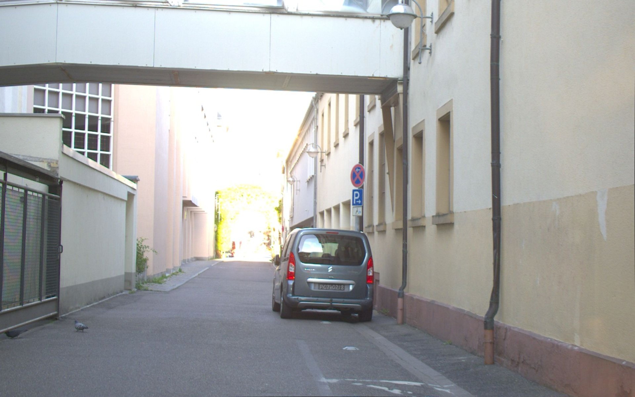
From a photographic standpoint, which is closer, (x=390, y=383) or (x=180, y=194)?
(x=390, y=383)

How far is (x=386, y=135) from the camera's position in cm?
2620

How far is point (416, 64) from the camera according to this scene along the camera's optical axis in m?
20.6

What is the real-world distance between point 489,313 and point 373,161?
49.6 ft

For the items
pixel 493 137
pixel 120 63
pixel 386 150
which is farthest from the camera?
pixel 386 150

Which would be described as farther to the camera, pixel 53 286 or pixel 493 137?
pixel 53 286

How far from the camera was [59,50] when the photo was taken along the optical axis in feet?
66.5

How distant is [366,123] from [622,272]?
890 inches

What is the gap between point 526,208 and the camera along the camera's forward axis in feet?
39.4

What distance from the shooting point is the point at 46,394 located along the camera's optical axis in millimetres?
9995

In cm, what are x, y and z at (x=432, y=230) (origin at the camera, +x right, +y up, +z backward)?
(192, -58, -1847)

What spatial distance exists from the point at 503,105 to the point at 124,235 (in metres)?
16.2

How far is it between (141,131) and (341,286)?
17835mm

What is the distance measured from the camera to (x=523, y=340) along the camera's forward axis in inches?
465

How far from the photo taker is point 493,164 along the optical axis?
13.9m

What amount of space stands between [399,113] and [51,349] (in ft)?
35.3

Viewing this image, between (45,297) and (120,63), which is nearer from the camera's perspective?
(45,297)

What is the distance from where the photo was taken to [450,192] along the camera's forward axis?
56.4 feet

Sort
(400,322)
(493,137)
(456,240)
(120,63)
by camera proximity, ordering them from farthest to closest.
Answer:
(400,322), (120,63), (456,240), (493,137)

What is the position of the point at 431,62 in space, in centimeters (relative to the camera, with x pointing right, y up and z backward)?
(194, 218, -1884)

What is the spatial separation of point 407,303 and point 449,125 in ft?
14.3

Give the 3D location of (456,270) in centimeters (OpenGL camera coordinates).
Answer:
(205, -110, -1644)

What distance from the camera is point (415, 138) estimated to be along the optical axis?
67.3 ft
